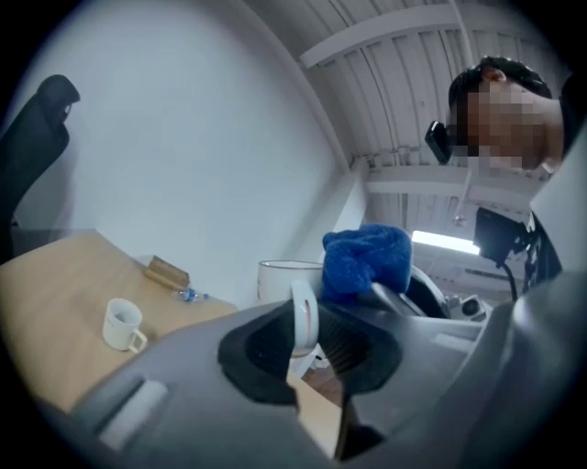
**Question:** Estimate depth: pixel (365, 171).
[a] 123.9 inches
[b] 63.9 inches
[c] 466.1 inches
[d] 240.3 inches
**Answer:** b

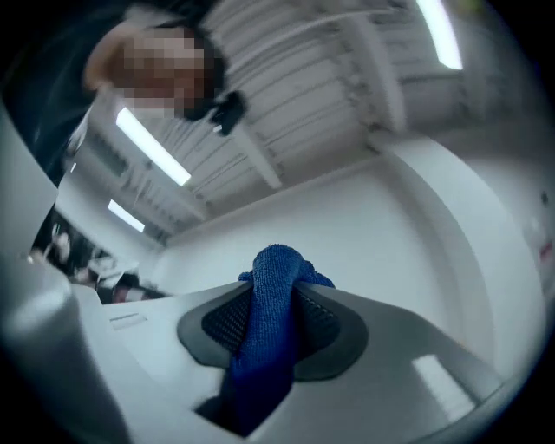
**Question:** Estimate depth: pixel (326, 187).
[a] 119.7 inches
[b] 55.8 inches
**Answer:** b

